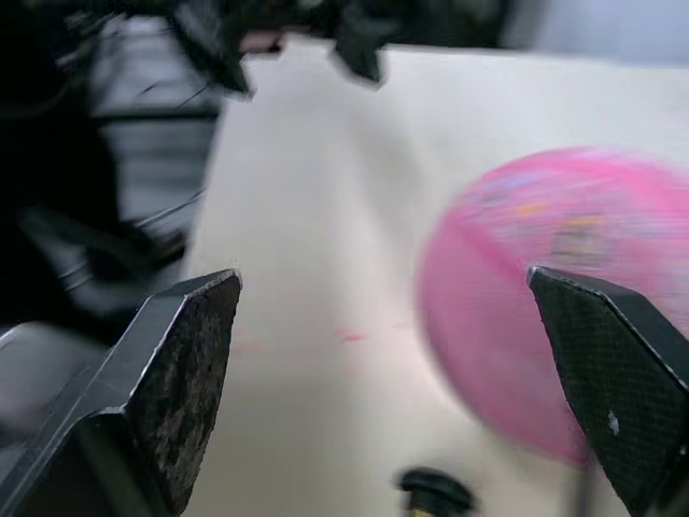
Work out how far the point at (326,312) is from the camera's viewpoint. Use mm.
333 mm
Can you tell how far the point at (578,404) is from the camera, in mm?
82 mm
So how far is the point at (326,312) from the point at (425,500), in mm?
148 mm
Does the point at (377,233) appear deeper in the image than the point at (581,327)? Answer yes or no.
yes
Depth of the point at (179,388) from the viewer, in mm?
66 mm
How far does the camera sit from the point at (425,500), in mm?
233 mm
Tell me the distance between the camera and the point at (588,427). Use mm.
78 mm
